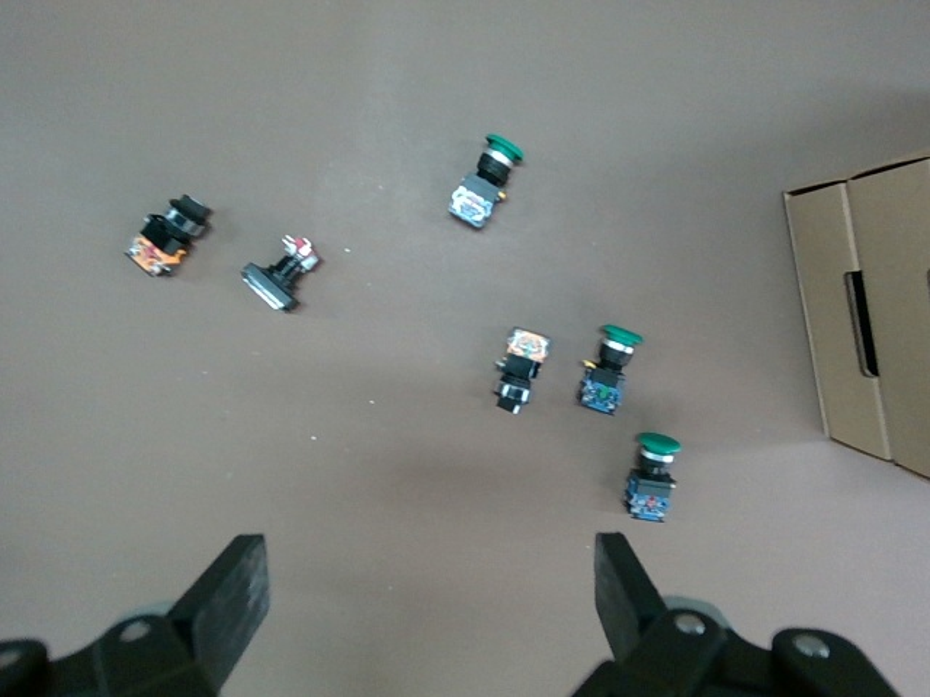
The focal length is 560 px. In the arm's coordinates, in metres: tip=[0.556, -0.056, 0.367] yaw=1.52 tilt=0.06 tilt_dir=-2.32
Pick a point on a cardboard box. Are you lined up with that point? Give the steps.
Cardboard box: pixel (860, 225)
Spot straight below the gripper: (470, 381)
Gap right in the image ≈ 0.305 m
Gap up in the image ≈ 0.132 m
Image right, in the arm's axes = (cos(yaw), sin(yaw)) = (cos(1.52), sin(1.52)) = (0.051, 0.999)
Image up, in the arm's axes = (-sin(yaw), cos(yaw)) = (-0.999, 0.051)
Move = gap right × image right + gap up × image up = 0.305 × (0.051, 0.999) + 0.132 × (-0.999, 0.051) = (-0.116, 0.311) m
Target = tip + move = (0.556, -0.056) + (-0.116, 0.311) = (0.440, 0.255) m
Distance to move = √((-0.116)² + 0.311²) = 0.332 m
Lined up (within 0.02 m)? 0.332 ≥ 0.02, so no
